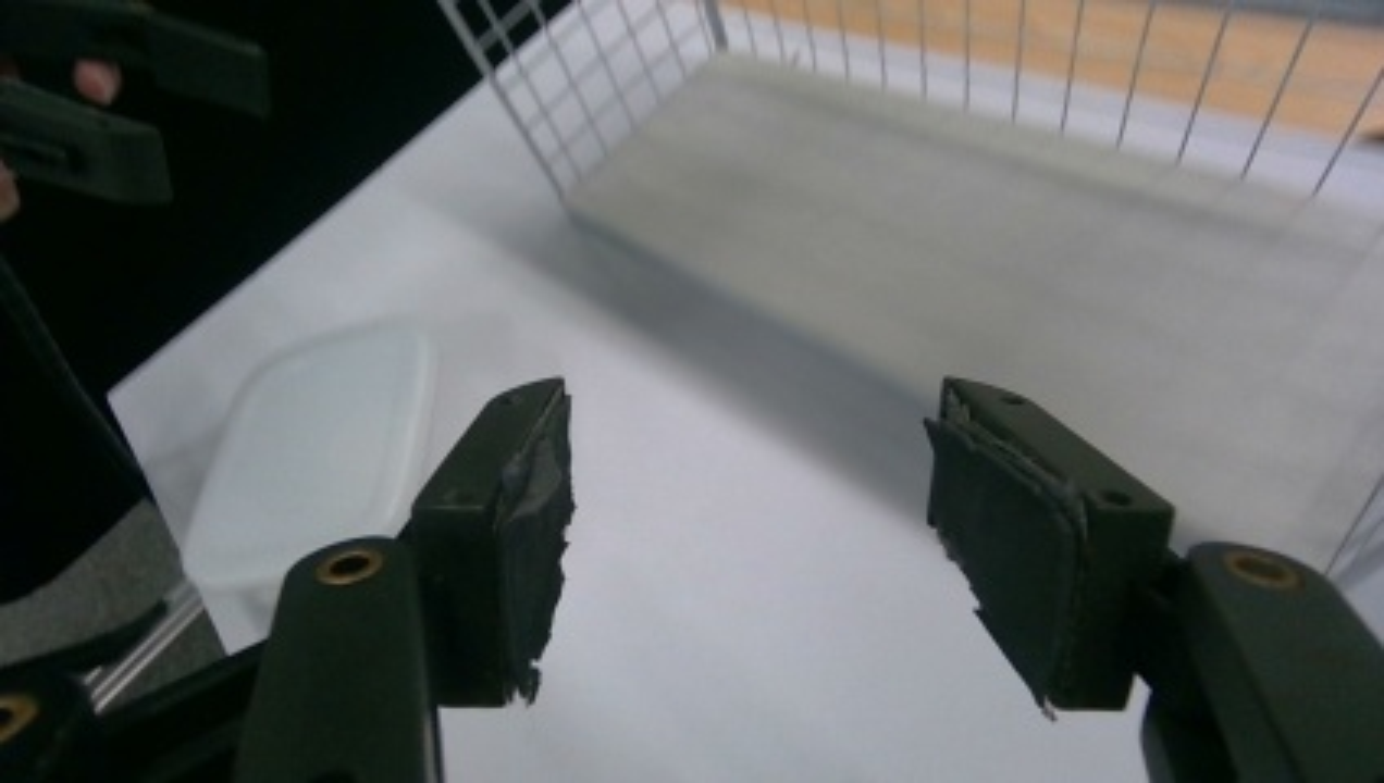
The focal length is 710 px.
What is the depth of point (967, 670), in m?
0.24
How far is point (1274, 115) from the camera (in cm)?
31.0
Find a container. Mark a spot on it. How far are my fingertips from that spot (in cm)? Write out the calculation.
Where the fingertips would meet: pixel (747, 432), depth ≈ 11.2 cm
Container: pixel (318, 448), depth ≈ 30.5 cm
Ahead = object depth - fingertip depth = 30.5 - 11.2 = 19.3 cm
Right of the fingertips ≈ -17.0 cm
Down from the fingertips ≈ 1.8 cm
Straight-line distance = √(ahead² + right² + down²) = √(19.3² + (-17.0)² + 1.8²) = 25.8 cm
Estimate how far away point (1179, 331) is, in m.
0.27
